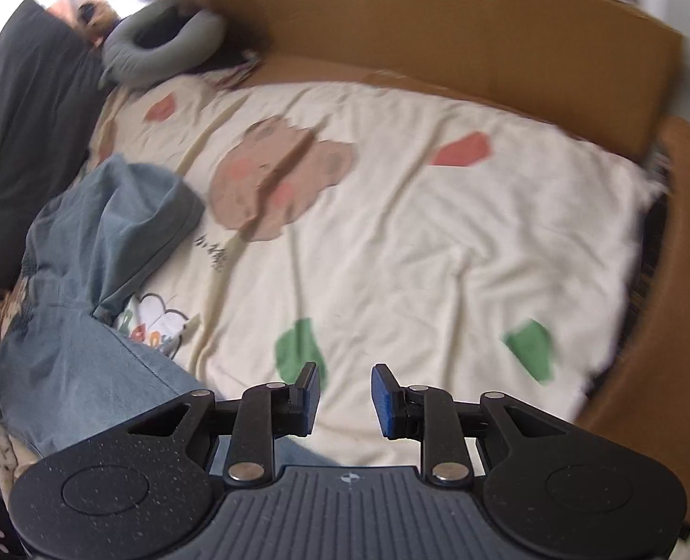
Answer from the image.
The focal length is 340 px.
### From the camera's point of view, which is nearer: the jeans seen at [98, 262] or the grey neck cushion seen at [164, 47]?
The jeans.

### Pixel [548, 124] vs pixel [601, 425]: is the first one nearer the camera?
No.

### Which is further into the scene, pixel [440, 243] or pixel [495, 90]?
Pixel [495, 90].

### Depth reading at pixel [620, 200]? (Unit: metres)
About 0.292 meters.

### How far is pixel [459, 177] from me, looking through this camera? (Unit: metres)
About 0.365 meters.

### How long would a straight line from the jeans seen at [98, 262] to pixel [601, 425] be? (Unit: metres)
About 0.606 meters.

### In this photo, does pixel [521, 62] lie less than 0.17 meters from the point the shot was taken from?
No.

